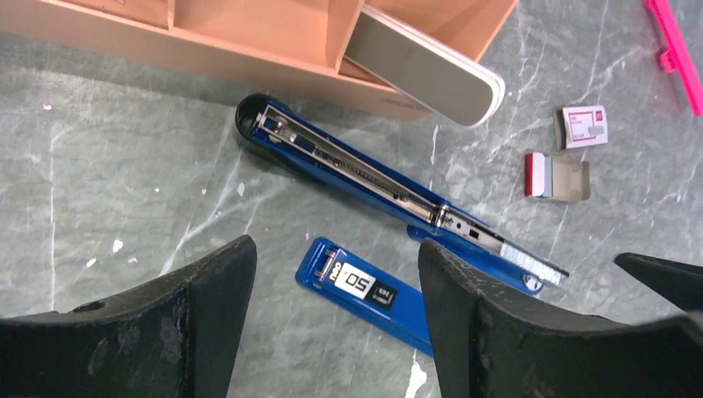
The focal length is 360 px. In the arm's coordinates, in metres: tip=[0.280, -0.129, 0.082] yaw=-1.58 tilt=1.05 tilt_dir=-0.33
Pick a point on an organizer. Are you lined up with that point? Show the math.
Organizer: at (267, 45)
Spot straight below the gripper: (280, 238)
Error right in the image ≈ -0.020 m
Error up in the image ≈ 0.101 m
Image right, in the arm's axes = (cos(yaw), sin(yaw)) = (cos(-1.58), sin(-1.58)) = (-0.009, -1.000)
Image up, in the arm's axes = (-sin(yaw), cos(yaw)) = (1.000, -0.009)
Move = error right * image right + error up * image up = -0.020 * (-0.009, -1.000) + 0.101 * (1.000, -0.009) = (0.101, 0.019) m
New position = tip + move = (0.280, -0.129) + (0.101, 0.019) = (0.381, -0.110) m
Length of the move = sqrt(0.101^2 + 0.019^2) = 0.103 m
Lined up (within 0.02 m)? 0.103 >= 0.02, so no
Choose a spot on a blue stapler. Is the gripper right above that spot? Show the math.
Blue stapler: at (311, 152)
Spot straight below the gripper: (280, 238)
Error right in the image ≈ 0.009 m
Error up in the image ≈ 0.048 m
Image right, in the arm's axes = (cos(yaw), sin(yaw)) = (cos(-1.58), sin(-1.58)) = (-0.009, -1.000)
Image up, in the arm's axes = (-sin(yaw), cos(yaw)) = (1.000, -0.009)
Move = error right * image right + error up * image up = 0.009 * (-0.009, -1.000) + 0.048 * (1.000, -0.009) = (0.048, -0.009) m
New position = tip + move = (0.280, -0.129) + (0.048, -0.009) = (0.328, -0.138) m
Length of the move = sqrt(0.048^2 + (-0.009)^2) = 0.049 m
Lined up (within 0.02 m)? 0.049 >= 0.02, so no
